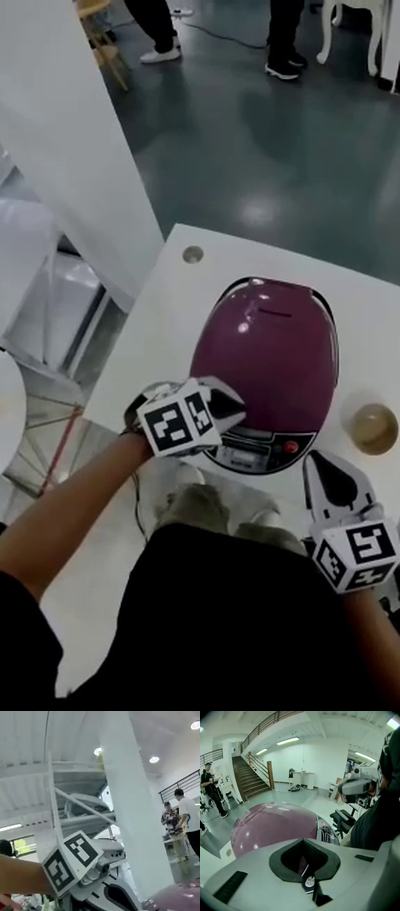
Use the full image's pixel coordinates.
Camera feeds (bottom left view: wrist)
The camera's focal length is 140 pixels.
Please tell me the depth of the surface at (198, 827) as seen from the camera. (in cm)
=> About 226.4 centimeters from the camera.
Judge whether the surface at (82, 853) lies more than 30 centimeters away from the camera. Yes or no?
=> no
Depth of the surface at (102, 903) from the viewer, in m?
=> Somewhere near 0.186 meters.
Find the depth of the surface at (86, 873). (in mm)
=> It's about 211 millimeters away.
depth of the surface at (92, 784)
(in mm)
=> Maybe 1578 millimeters.
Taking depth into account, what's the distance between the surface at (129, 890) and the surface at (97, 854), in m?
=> Straight line: 0.090 meters.
